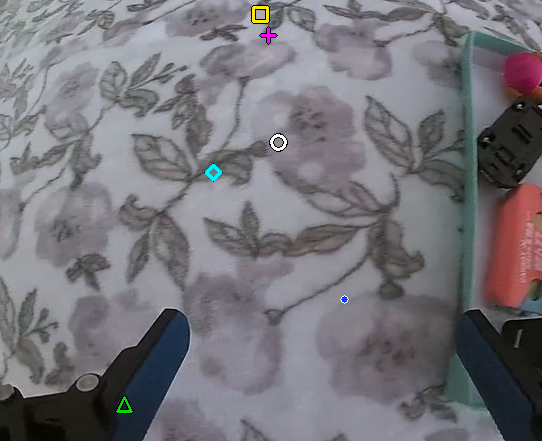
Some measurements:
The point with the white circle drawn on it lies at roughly 19.2 cm from the camera.
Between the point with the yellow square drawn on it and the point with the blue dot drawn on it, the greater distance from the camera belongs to the point with the yellow square drawn on it.
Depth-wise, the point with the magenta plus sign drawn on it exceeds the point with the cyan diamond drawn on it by 3.4 cm.
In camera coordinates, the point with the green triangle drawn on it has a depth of 6.7 cm.
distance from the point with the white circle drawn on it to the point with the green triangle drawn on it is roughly 15.9 cm
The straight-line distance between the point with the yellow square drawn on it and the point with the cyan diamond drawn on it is 14.7 cm.
